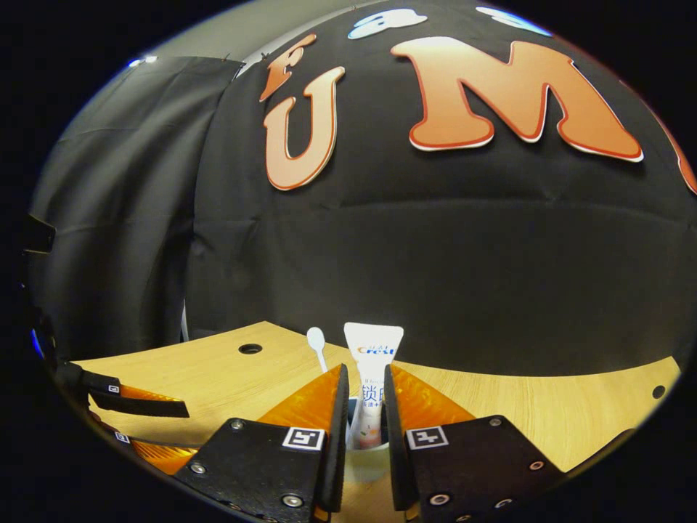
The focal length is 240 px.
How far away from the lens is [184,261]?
0.62 m

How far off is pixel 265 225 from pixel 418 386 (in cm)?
53.3

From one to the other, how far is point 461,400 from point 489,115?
423 mm

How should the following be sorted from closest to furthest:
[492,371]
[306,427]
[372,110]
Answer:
[306,427] → [492,371] → [372,110]

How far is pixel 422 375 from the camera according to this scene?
1.008 feet

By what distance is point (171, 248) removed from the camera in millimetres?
574

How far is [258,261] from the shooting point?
587 mm

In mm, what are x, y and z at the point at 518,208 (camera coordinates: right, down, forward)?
(194, -72, 211)

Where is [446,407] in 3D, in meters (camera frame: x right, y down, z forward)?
(0.044, 0.077, 0.080)

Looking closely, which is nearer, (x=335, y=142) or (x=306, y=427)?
(x=306, y=427)

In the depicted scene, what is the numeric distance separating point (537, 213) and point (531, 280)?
0.09 metres

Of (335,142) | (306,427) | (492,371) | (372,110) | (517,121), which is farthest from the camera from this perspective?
(335,142)

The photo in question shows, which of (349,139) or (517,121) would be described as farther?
(349,139)

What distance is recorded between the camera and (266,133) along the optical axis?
0.52 metres

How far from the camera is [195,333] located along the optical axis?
64.1 cm

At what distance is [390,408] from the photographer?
0.09 m

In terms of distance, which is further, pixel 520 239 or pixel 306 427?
pixel 520 239

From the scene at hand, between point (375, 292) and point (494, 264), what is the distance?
7.41 inches

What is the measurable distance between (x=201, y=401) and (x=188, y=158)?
77.6cm

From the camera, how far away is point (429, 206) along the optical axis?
0.28 meters

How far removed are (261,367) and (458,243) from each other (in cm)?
38.1

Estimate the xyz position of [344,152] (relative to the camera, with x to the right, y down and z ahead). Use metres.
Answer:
(-0.009, -0.207, 0.354)

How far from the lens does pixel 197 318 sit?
0.64 meters
